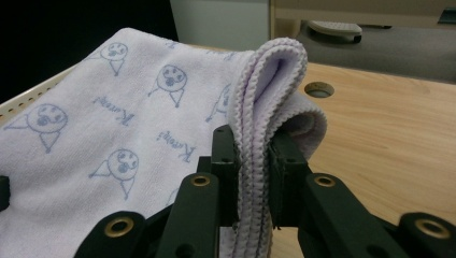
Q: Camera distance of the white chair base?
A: Approx. 1639 mm.
